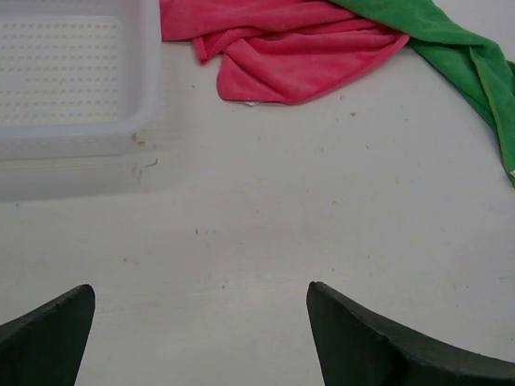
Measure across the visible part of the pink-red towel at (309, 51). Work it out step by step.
Actual size ≈ 25.6 cm
Edge pixels: (196, 51), (395, 51)
Size in pixels = 395 - 196 = 199 px
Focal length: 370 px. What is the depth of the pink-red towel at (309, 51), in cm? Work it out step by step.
Distance = focal length × actual size / size in pixels = 370 × 25.6 / 199 = 47.6 cm
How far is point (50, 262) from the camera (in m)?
0.35
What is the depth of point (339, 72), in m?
0.46
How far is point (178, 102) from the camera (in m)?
0.42
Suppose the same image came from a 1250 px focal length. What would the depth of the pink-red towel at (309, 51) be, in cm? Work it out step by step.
Distance = focal length × actual size / size in pixels = 1250 × 25.6 / 199 = 160.8 cm
